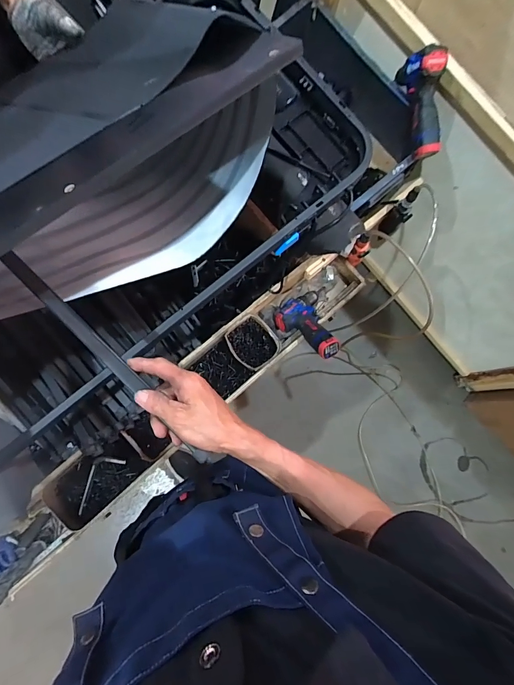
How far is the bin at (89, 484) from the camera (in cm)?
81.7
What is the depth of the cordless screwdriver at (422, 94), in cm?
79.0
